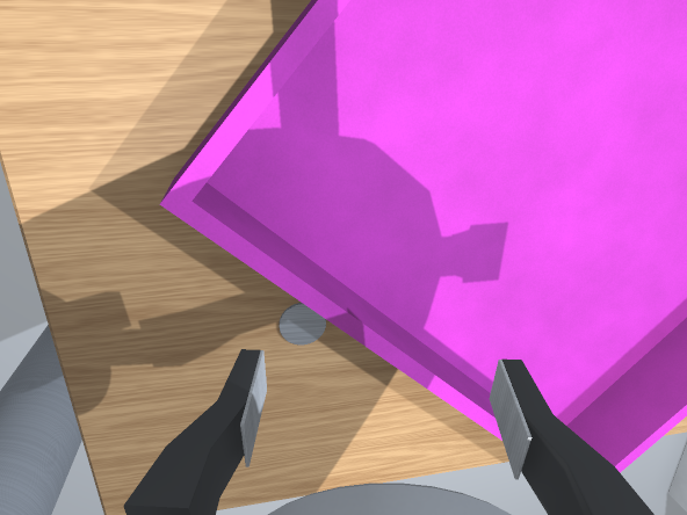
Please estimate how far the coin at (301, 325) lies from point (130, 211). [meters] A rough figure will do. 0.09 meters
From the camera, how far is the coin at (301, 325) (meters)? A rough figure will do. 0.22 meters
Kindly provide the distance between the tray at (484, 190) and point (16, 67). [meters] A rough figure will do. 0.19 meters
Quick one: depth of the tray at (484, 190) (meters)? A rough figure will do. 0.22 meters
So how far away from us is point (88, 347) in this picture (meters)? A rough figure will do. 0.21 meters
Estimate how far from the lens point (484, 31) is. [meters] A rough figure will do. 0.19 meters
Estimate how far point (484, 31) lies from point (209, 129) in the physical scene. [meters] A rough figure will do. 0.12 meters
